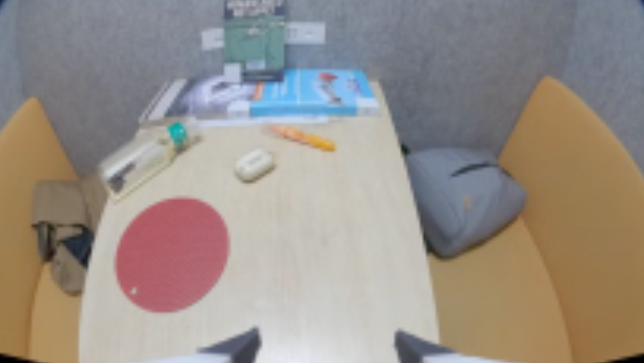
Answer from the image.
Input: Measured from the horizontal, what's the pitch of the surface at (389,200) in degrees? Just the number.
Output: 0
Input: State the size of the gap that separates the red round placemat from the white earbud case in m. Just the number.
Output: 0.060
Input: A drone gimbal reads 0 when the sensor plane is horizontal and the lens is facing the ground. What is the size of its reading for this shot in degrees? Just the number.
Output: 45
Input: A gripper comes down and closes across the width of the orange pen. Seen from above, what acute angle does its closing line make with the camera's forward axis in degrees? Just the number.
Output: 24
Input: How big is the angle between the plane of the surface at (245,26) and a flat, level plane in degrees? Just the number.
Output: 74
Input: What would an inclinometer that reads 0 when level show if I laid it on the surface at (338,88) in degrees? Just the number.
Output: 2
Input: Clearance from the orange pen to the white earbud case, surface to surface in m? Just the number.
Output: 0.070
